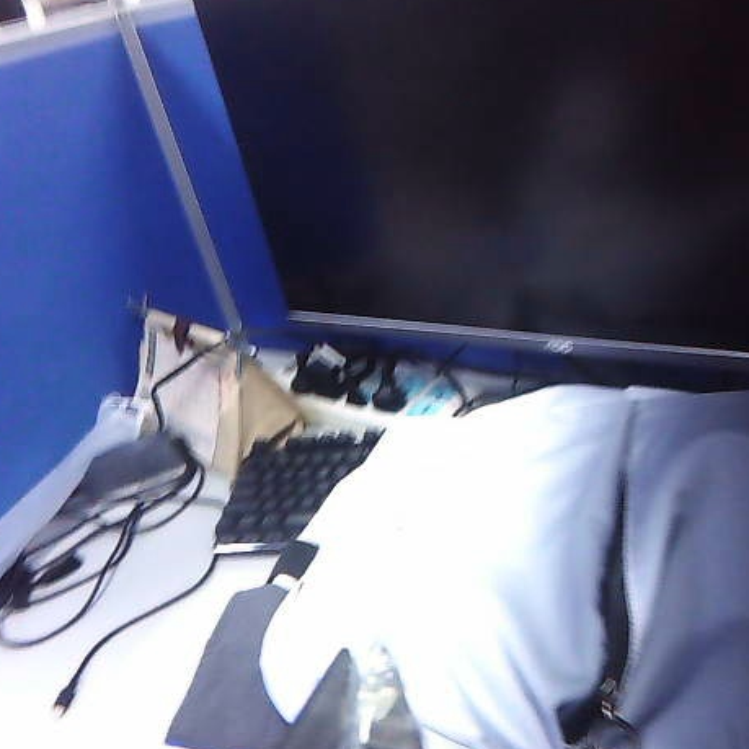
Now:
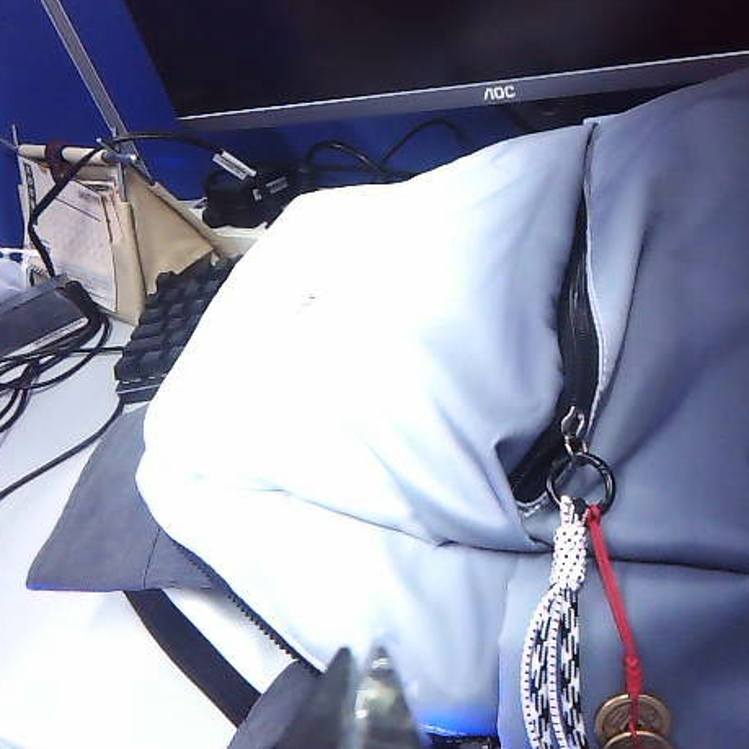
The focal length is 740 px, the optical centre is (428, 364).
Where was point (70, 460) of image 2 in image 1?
[172, 608]
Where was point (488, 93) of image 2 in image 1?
[548, 346]
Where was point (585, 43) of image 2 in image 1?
[630, 325]
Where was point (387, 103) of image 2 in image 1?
[465, 337]
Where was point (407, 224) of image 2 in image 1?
[482, 465]
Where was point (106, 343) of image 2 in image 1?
[201, 493]
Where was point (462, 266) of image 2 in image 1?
[528, 524]
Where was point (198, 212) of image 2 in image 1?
[288, 380]
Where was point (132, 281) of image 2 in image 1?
[232, 443]
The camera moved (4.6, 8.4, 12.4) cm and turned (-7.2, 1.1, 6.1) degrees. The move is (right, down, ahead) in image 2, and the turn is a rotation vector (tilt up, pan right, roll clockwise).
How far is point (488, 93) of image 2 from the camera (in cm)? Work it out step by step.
Same point in image 1: (548, 346)
Lens distortion: small
Without the rotation = (548, 346) rotated by (7.2, -1.1, -6.1) degrees = (527, 240)
Shift in y = 240 − 93 = 147 px
Pixels from centre = 240 − 364 = -124 px
Depth = (focal length × move down − pixels from centre × move ahead) / shift = (740 × 8.4 − (-124) × 12.4) / 147 = (6216 − (-1537.6)) / 147 = 7753.6 / 147 = 52.7 cm
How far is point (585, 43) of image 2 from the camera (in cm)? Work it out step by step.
Same point in image 1: (630, 325)
Lens distortion: small
Without the rotation = (630, 325) rotated by (7.2, -1.1, -6.1) degrees = (608, 210)
Shift in y = 210 − 43 = 167 px
Pixels from centre = 210 − 364 = -154 px
Depth = (focal length × move down − pixels from centre × move ahead) / shift = (740 × 8.4 − (-154) × 12.4) / 167 = (6216 − (-1909.6)) / 167 = 8125.6 / 167 = 48.7 cm
